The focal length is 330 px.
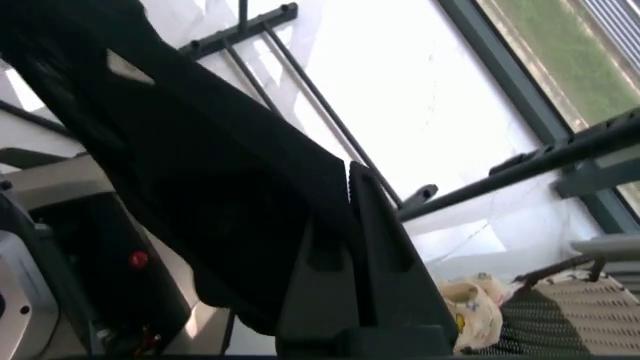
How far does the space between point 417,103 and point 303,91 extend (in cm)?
41.0

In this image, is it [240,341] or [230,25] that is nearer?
[240,341]

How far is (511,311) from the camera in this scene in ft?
2.68

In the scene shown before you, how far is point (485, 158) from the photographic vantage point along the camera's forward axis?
1.14 m

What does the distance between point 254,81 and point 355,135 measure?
0.37 meters

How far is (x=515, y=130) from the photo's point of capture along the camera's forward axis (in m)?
1.19

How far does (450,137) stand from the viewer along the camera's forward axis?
1139 millimetres

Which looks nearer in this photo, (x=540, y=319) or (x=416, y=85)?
(x=540, y=319)

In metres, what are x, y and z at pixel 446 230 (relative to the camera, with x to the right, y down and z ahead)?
(0.410, 0.167, 1.035)

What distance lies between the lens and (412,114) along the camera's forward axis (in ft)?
3.74

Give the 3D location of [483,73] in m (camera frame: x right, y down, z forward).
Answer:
(0.643, -0.407, 1.255)

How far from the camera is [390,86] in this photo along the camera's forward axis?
3.804 feet

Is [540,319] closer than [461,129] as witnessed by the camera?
Yes

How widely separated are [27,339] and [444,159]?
3.583ft

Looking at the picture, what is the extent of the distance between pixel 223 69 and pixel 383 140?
1.870 feet

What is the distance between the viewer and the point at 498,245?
1.06 meters

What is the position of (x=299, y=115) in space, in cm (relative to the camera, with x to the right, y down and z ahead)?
(-6.1, -20.5, 106.0)

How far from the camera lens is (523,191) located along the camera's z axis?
3.674 ft

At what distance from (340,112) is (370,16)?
0.45 m

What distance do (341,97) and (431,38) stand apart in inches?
18.87

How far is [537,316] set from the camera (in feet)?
2.55
